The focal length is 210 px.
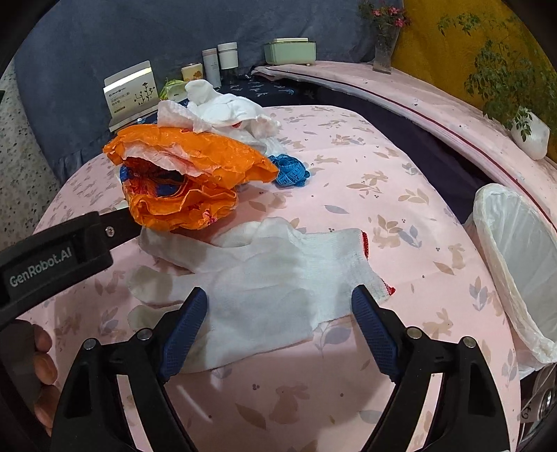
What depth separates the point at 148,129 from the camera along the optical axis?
0.118 metres

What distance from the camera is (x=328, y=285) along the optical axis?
130 mm

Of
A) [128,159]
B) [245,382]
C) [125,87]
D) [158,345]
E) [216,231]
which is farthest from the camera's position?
[125,87]

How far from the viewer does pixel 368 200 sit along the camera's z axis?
183mm

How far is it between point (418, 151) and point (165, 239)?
0.593 metres

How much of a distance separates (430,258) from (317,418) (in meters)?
0.137

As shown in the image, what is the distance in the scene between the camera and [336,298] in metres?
0.125

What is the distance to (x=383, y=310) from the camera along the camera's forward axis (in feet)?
0.284

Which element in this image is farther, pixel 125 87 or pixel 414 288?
pixel 125 87

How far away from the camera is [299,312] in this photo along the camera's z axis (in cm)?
11.9

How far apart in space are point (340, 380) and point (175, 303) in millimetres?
113

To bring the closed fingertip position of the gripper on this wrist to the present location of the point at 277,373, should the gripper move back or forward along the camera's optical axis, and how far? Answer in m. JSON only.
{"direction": "back", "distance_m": 0.029}

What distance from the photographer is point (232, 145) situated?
135mm

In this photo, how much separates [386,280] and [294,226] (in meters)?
0.080

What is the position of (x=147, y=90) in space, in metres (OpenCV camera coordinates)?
(-0.520, -0.560, 0.583)

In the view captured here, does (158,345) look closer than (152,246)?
Yes

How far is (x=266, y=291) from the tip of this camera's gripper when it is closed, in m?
0.010

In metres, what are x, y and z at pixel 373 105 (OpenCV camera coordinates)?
(0.265, -0.366, 0.492)

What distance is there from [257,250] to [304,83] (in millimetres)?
695

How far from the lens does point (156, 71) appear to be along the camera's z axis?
57.0 cm

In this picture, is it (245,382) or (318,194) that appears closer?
(245,382)

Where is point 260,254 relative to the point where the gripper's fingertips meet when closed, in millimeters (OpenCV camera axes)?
(-14, -23, 9)

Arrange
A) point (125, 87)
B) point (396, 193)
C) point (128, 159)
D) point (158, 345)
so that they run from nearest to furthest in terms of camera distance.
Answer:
point (158, 345) < point (128, 159) < point (396, 193) < point (125, 87)

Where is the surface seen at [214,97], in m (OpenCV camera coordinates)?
(-0.059, -0.125, 0.162)

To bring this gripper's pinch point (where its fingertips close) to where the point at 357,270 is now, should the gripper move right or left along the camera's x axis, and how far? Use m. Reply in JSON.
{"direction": "right", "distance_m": 0.049}

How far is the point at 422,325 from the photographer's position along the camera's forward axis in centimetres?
10.8

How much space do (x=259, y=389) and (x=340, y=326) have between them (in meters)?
0.059
